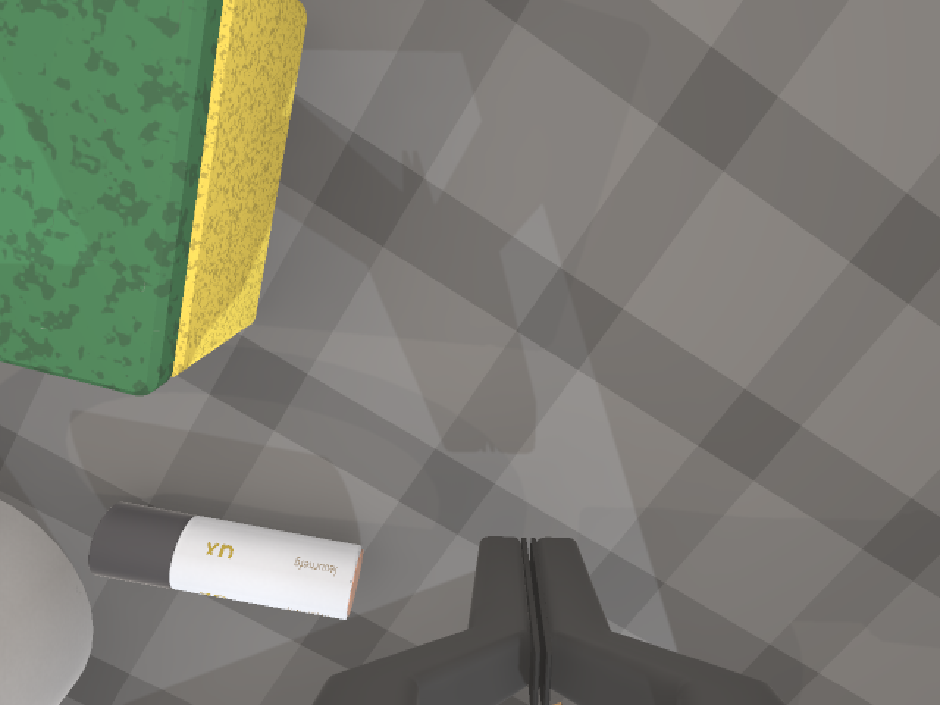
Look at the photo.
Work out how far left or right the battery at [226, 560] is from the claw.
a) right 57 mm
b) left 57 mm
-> b
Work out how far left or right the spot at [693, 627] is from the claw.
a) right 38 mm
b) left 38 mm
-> a
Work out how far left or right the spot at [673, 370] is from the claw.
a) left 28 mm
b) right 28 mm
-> b
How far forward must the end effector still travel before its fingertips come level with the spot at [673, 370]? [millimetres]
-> 14 mm
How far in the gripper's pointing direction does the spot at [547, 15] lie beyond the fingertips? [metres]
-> 0.015 m
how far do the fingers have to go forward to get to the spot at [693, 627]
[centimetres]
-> 1.4 cm
